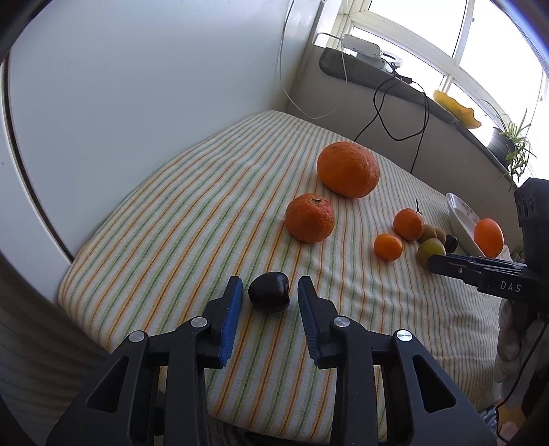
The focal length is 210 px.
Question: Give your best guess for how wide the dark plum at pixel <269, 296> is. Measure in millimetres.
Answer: Best guess: 23 mm.

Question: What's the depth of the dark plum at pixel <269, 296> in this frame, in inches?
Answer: Close to 4.3 in.

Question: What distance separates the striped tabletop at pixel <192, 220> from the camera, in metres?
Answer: 0.149 m from the camera.

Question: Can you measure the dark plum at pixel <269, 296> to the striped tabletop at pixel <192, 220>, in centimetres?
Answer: They're about 8.2 cm apart.

